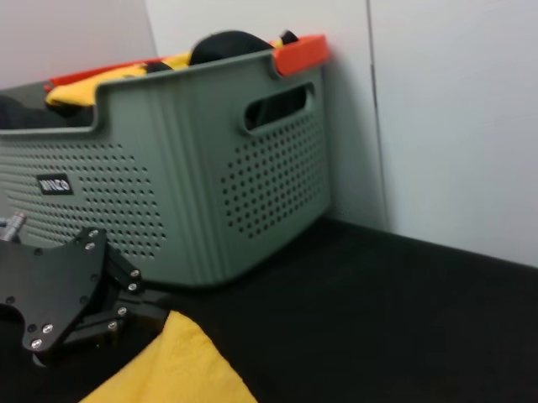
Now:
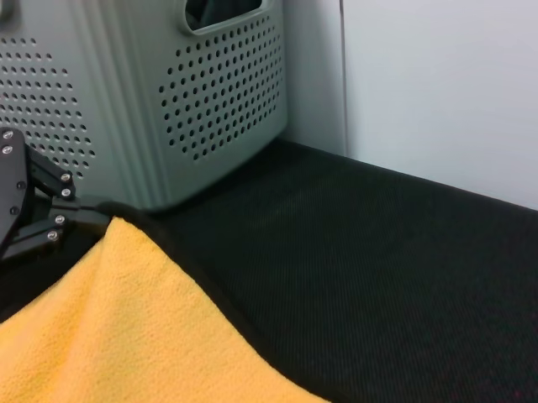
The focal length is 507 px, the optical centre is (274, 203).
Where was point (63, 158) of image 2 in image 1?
[138, 241]
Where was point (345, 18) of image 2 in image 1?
[379, 111]
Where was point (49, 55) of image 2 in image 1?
[132, 157]
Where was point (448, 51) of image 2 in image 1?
[474, 137]
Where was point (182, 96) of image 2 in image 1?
[240, 185]
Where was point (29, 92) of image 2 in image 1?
[112, 187]
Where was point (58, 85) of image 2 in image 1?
[138, 180]
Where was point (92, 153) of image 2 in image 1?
[163, 235]
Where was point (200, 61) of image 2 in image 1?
[255, 155]
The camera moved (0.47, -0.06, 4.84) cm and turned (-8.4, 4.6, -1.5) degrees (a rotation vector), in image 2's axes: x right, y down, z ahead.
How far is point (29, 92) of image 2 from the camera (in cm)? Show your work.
Match in image 1: (112, 187)
Lens distortion: small
With the camera's turn undone = (112, 187) rotated by (8.4, -4.6, 1.5) degrees = (64, 105)
Parallax in x = 64 - 29 = 35 px
Pixels from centre = 64 - 274 = -210 px
Depth = (focal length · move right - pixels from centre · move ahead) / parallax = (507 · 0.47 - (-210) · 4.84) / 35 = (238.29 - (-1016.4)) / 35 = 1254.69 / 35 = 35.8 cm
